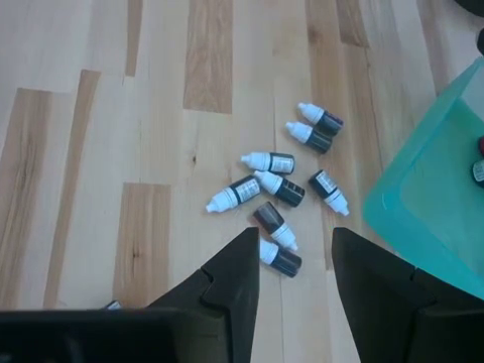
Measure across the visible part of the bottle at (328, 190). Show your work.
Actual size ≈ 5.0 cm
Edges: (314, 174), (348, 214)
Size in pixels = √((348 - 314)² + (214 - 174)²) = 52 px
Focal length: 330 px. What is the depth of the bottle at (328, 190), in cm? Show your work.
Depth = focal length · actual size / size in pixels = 330 · 5.0 / 52 = 31.7 cm
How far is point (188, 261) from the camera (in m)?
0.263
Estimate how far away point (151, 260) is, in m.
0.256
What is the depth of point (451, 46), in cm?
45.1
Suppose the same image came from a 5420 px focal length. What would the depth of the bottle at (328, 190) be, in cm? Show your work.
Depth = focal length · actual size / size in pixels = 5420 · 5.0 / 52 = 521.2 cm
